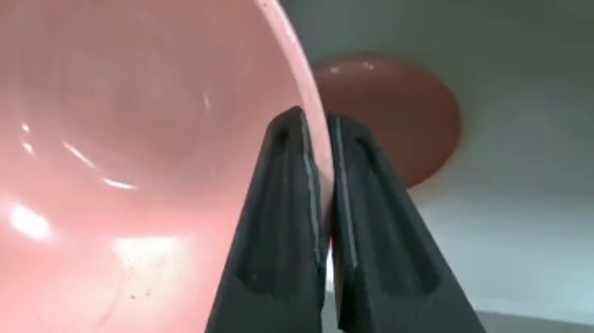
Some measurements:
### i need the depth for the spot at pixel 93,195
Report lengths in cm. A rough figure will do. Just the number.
17

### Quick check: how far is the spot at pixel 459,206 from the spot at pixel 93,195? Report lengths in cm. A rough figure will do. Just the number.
28

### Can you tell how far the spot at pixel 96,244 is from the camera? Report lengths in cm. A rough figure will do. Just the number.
17

